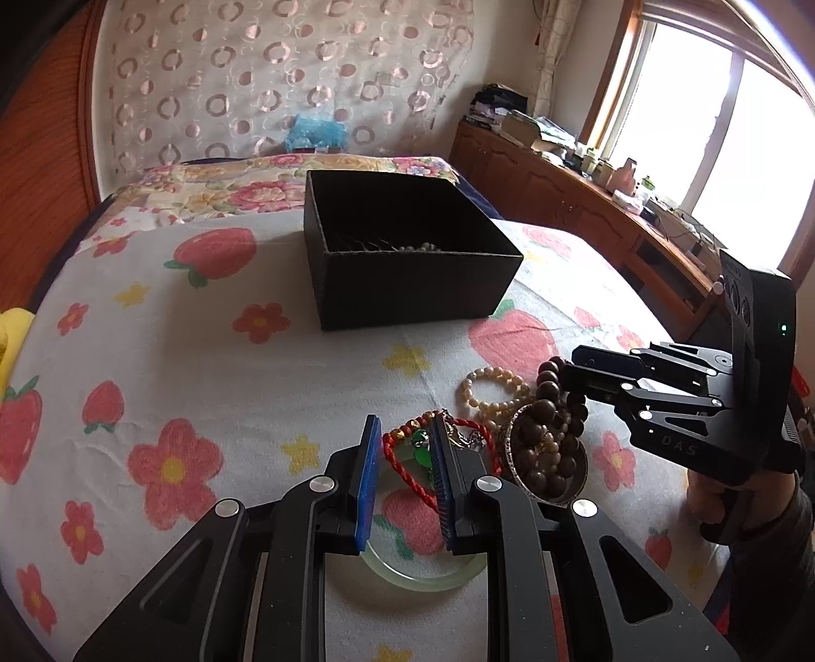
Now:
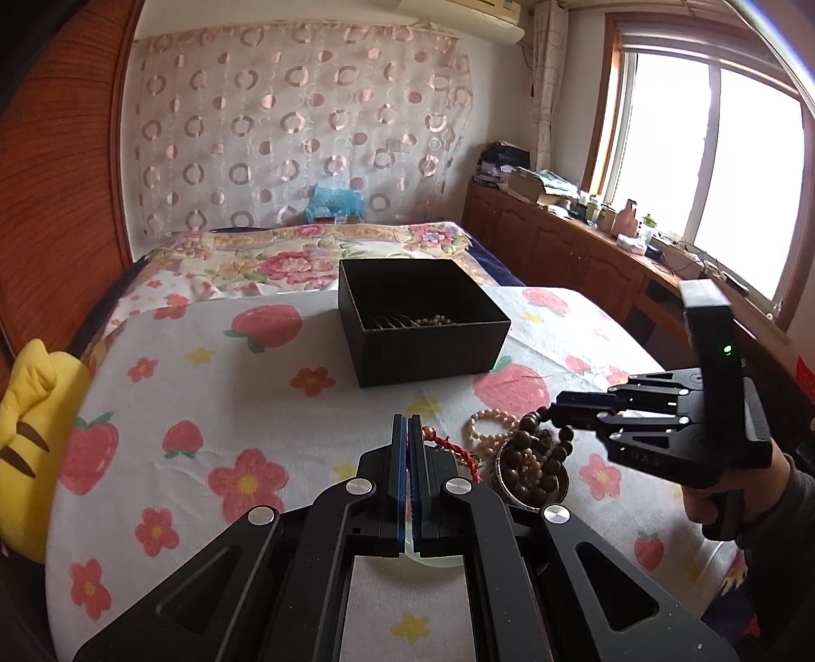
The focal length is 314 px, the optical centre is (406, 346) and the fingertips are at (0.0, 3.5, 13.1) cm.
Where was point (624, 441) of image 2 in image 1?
[657, 422]
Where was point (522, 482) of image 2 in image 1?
[536, 466]
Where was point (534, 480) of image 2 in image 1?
[549, 465]
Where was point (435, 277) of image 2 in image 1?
[423, 198]
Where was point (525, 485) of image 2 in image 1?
[539, 470]
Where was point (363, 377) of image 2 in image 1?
[327, 316]
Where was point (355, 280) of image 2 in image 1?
[323, 194]
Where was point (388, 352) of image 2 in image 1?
[360, 284]
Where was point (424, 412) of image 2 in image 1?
[406, 366]
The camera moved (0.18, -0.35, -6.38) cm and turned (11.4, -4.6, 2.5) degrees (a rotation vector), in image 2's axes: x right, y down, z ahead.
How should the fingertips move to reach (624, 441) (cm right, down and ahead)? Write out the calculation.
In image 1: (657, 422)
Lens distortion: too large to triangulate
Estimated depth ≈ 15.0 cm
Right of the camera ≈ 13.2 cm
Down from the camera ≈ 5.8 cm
From the fingertips = (right, down, depth) − fingertips = (13.2, 5.8, 15.0) − (0.0, 3.5, 13.1) = (13.2, 2.3, 1.9) cm
Between the fingers? no
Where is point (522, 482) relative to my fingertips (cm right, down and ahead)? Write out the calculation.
In image 1: (536, 466)
Lens distortion: large, but it has little effect on this depth
Without the rotation = (536, 466) rotated by (-11.4, 4.6, -2.5) degrees = (590, 544)
Shift in x = 590 − 522 = 68 px
Pixels from centre = 590 − 406 = 184 px
Depth = (focal length × move right − pixels from centre × move ahead) ÷ shift = (314 × 0.18 − 184 × (-6.38)) ÷ 68 = (56.52 − (-1173.92)) ÷ 68 = 1230.44 ÷ 68 = 18.1 cm
Right of the camera ≈ 7.6 cm
Down from the camera ≈ 8.9 cm
From the fingertips = (right, down, depth) − fingertips = (7.6, 8.9, 18.1) − (0.0, 3.5, 13.1) = (7.6, 5.4, 5.0) cm
Between the fingers? no
